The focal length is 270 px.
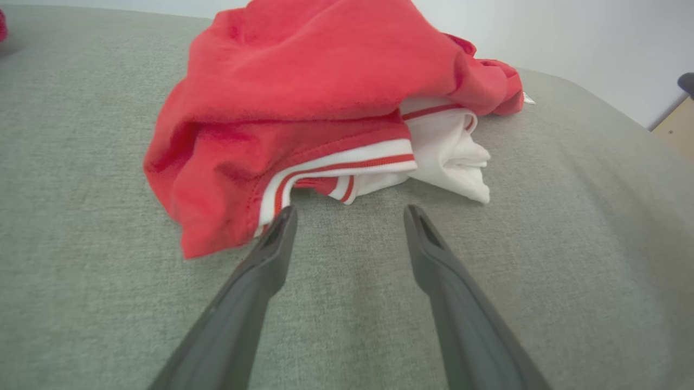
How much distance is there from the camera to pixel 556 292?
0.538 ft

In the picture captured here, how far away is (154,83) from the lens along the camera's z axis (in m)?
0.19

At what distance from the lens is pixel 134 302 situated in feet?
0.37

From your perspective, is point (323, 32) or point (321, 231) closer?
point (323, 32)

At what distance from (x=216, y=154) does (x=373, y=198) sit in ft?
0.32

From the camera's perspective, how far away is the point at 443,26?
1.879 feet

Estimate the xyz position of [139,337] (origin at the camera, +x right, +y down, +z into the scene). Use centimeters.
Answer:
(-8.7, 5.5, 10.7)

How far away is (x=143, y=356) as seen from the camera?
0.10m

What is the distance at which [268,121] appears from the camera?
109mm

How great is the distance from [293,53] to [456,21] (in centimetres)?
63.5

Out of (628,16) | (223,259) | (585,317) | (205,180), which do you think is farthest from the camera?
(628,16)

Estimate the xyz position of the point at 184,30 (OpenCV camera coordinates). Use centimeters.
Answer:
(-17.1, -18.6, 26.8)

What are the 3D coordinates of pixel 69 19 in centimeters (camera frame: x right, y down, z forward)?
(-28.5, -19.3, 24.7)

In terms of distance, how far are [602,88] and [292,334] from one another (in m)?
1.15

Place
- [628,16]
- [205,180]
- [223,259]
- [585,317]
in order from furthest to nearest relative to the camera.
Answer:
[628,16]
[585,317]
[223,259]
[205,180]

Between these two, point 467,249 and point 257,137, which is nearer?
point 257,137

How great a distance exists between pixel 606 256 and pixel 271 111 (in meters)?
0.26

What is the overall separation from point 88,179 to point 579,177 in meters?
0.38

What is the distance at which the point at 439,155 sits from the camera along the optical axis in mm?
159

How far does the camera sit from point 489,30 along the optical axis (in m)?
0.60

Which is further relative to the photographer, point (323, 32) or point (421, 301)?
point (421, 301)

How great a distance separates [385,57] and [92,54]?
0.25 meters

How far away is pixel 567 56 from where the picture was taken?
684mm
